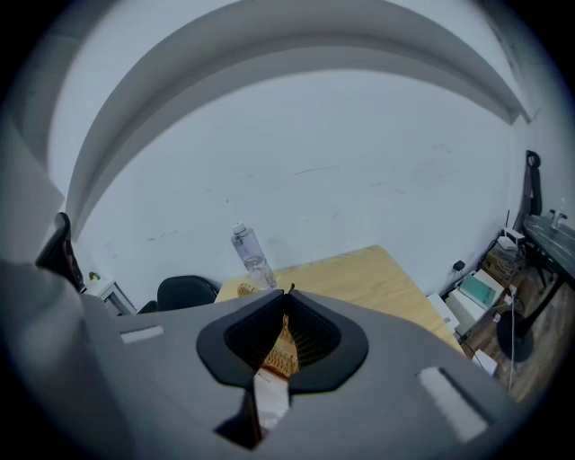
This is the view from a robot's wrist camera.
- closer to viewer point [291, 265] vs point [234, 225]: point [234, 225]
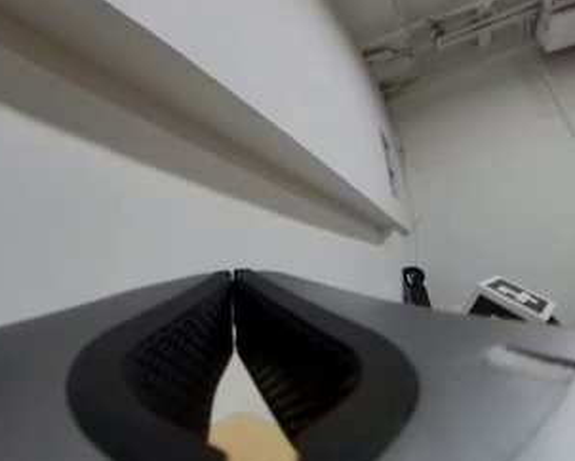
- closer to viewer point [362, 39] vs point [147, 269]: point [147, 269]
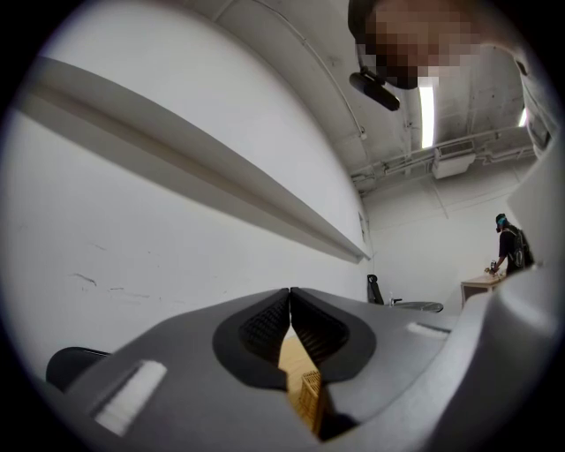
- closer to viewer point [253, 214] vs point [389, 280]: point [253, 214]
